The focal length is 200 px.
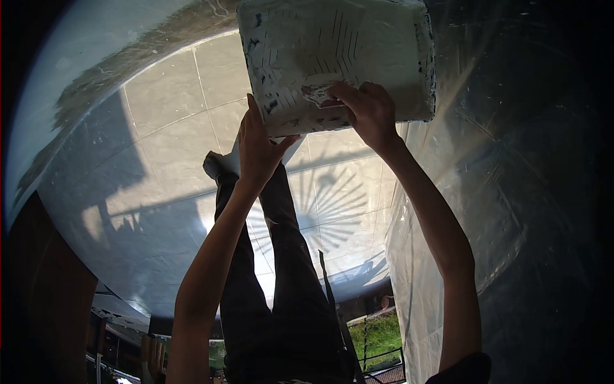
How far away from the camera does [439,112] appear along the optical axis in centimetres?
51.4

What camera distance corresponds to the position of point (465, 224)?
446 millimetres

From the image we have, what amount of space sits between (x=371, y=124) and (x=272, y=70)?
20.0 cm

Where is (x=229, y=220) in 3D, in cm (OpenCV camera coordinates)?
(-11.8, 3.6, 28.4)

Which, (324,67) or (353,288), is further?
(353,288)

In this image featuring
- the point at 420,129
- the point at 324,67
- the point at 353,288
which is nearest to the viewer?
the point at 324,67

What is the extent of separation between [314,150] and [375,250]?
3.320 feet

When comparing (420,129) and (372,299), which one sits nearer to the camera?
(420,129)

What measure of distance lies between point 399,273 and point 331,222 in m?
0.554

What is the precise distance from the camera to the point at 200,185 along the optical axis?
0.898m

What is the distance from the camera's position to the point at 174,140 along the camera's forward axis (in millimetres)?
726

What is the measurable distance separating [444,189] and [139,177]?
56.01 inches

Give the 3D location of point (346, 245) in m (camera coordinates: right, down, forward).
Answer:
(0.290, 0.355, 1.389)

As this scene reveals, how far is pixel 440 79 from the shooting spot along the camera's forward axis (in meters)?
0.451

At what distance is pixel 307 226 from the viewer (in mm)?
1185

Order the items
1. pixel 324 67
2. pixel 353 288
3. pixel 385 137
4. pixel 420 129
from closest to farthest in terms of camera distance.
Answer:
pixel 385 137
pixel 324 67
pixel 420 129
pixel 353 288

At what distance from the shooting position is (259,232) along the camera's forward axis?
116.2 cm

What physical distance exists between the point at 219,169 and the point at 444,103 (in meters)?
0.946

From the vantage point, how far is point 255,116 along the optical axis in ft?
1.037

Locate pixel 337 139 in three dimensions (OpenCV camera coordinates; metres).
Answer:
(0.145, -0.271, 0.901)

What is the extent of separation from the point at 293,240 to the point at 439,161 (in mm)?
579

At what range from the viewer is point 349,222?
1.255m

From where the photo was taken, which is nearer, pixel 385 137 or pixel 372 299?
pixel 385 137
